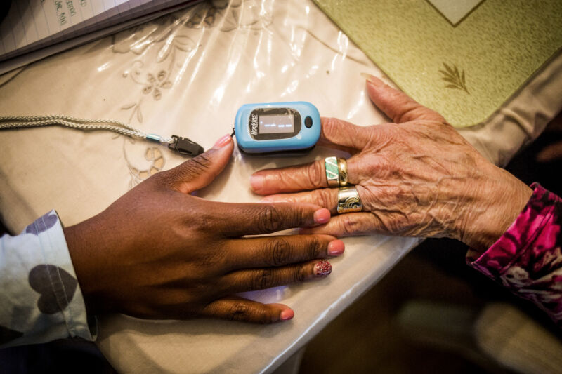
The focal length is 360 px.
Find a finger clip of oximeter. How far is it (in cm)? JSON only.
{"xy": [277, 128], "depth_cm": 24.0}
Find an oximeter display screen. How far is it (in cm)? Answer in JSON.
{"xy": [274, 123], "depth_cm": 24.1}
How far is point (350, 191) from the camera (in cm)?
24.6
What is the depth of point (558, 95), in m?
0.277
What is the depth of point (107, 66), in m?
0.274
